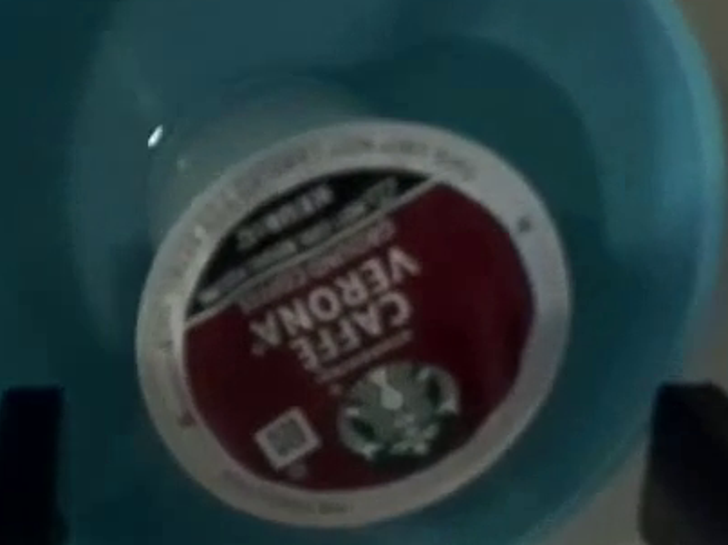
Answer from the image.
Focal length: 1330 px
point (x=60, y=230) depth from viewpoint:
161 mm
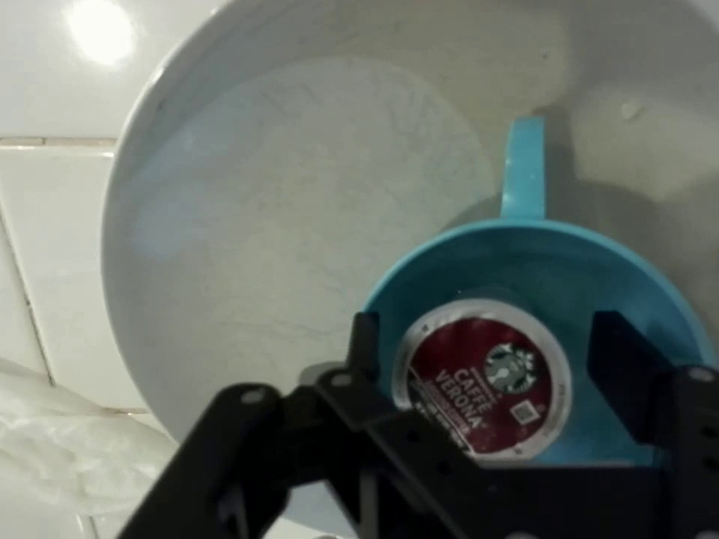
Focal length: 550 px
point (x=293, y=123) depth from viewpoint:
171 mm
